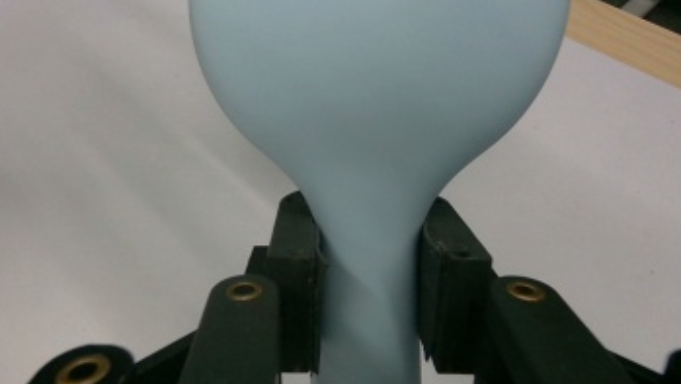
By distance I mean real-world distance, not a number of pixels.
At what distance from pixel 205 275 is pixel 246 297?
0.542 feet

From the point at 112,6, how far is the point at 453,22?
1.195 ft

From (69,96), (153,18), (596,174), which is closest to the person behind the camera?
(596,174)

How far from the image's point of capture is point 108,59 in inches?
12.01

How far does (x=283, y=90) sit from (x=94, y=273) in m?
0.201

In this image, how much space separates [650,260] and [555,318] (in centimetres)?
21.3

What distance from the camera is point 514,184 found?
0.253m

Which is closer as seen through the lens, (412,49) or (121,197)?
(412,49)

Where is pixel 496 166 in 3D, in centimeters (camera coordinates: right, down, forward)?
(9.4, -1.5, 25.9)

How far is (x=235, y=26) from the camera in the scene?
6.6 cm

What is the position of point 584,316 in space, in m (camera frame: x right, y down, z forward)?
(0.120, 0.061, 0.210)

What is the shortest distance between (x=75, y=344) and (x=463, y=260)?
0.676ft

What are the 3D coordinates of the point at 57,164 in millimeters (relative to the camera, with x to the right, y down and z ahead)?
(-175, -17, 254)

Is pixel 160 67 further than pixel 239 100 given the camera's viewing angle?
Yes

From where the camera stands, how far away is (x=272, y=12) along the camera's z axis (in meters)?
0.064

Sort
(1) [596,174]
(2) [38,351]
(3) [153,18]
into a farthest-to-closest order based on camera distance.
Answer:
(3) [153,18] → (1) [596,174] → (2) [38,351]

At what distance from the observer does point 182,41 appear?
1.040 feet

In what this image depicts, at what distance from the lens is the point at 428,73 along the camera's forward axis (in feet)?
0.215

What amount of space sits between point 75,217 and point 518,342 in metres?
0.250

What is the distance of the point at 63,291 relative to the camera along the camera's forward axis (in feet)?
0.692

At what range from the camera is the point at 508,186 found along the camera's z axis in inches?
9.92

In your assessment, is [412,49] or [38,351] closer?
[412,49]

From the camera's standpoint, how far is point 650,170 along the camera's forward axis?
25.9 centimetres
